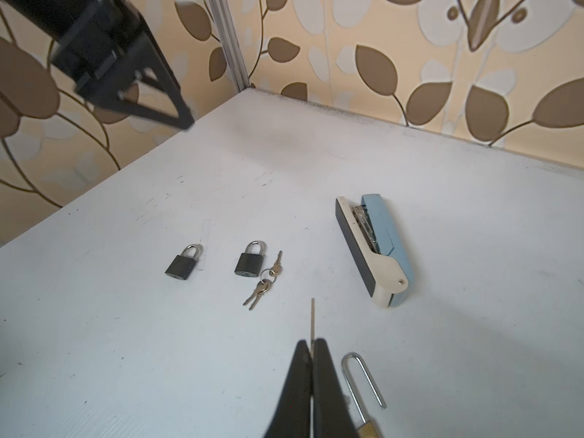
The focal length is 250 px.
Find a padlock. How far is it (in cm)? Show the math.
Position in the image: (183, 265)
Endpoints: (174, 277), (197, 244)
Size in the image = sqrt((197 - 174)^2 + (277 - 244)^2) = 40 px
Actual size: about 5.5 cm
Depth = focal length * actual size / size in the image = 250 * 5.5 / 40 = 34.4 cm
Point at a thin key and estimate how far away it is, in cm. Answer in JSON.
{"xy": [263, 285], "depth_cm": 32.1}
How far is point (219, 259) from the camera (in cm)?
35.8
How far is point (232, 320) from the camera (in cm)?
29.9
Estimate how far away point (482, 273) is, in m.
0.30
